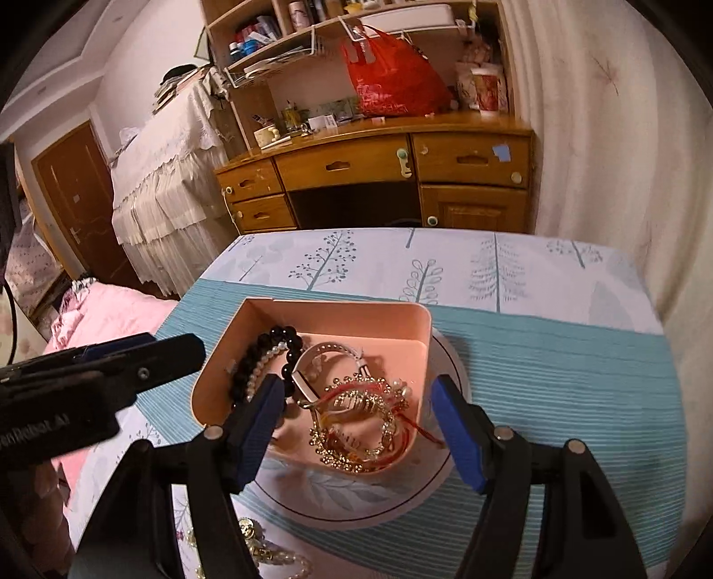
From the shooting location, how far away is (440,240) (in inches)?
12.98

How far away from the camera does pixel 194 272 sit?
55.11 inches

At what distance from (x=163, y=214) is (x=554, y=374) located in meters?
1.64

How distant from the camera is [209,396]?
0.20 m

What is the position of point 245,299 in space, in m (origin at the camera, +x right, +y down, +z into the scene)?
(-0.111, -0.006, 0.254)

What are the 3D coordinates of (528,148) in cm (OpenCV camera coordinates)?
(45.5, -42.0, 53.0)

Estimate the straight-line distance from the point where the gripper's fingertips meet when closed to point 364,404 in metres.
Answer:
0.07

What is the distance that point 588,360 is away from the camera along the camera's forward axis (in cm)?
17.0

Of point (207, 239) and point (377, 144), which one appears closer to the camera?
point (377, 144)

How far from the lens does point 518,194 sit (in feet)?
2.11

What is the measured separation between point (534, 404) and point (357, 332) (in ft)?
0.54

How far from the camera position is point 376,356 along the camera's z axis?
232mm

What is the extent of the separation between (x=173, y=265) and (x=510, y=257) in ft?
5.70

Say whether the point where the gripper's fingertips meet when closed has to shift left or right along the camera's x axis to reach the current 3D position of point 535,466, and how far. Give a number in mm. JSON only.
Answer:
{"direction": "right", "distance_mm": 49}

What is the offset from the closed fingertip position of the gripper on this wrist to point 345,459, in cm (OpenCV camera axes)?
(-0.9, 5.6, 1.8)

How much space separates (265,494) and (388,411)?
0.12 meters

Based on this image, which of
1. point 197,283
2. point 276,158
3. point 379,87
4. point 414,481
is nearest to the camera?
point 414,481

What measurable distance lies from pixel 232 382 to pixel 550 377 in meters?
0.28

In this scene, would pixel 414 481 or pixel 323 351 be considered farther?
pixel 323 351

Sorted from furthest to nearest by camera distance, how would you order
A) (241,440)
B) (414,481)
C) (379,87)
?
(379,87) → (414,481) → (241,440)

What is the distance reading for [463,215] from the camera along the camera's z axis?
766mm

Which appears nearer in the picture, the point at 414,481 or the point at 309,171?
the point at 414,481

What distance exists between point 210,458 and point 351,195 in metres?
1.24

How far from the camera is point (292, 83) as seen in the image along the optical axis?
1.04 meters

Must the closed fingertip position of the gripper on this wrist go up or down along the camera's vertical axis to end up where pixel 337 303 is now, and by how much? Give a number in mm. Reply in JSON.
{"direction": "up", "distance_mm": 39}

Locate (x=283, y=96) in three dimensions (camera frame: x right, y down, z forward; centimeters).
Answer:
(-39.9, -112.2, 110.0)

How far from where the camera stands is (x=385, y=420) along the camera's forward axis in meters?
0.18
